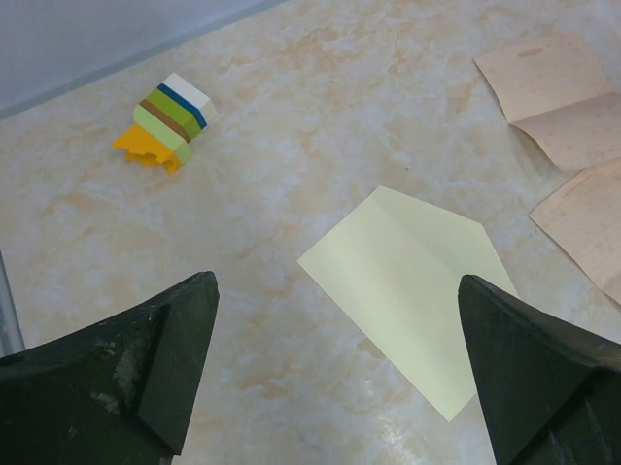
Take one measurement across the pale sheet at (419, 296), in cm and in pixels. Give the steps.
True size ~ 16.7 cm
Edge pixels: (373, 341), (486, 234)
Size in pixels = sqrt((486 - 373)**2 + (341 - 234)**2) = 156 px
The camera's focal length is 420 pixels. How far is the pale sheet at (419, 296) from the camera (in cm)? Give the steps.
Depth = focal length * true size / size in pixels = 420 * 16.7 / 156 = 45.0 cm
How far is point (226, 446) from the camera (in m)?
0.395
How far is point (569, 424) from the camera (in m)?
0.077
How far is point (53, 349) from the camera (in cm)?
8.1
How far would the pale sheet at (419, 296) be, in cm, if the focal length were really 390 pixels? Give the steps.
Depth = focal length * true size / size in pixels = 390 * 16.7 / 156 = 41.8 cm
